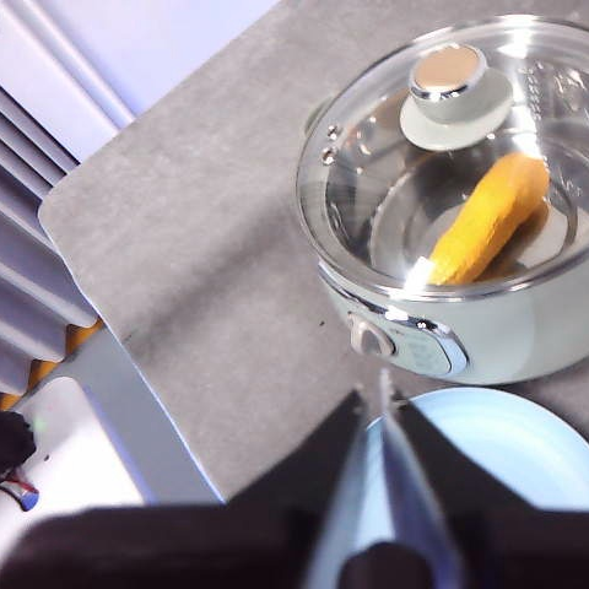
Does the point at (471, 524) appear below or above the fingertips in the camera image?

The point at (471, 524) appears below the fingertips in the camera image.

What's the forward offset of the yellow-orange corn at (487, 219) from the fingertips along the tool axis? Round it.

10 inches forward.

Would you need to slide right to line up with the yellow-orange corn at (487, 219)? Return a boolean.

true

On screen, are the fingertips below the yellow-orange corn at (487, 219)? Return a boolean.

True.

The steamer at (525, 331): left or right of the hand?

Should be right.

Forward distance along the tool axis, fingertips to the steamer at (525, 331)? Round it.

I'd say 7 inches.

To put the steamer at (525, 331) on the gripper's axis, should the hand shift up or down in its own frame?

Shift down.

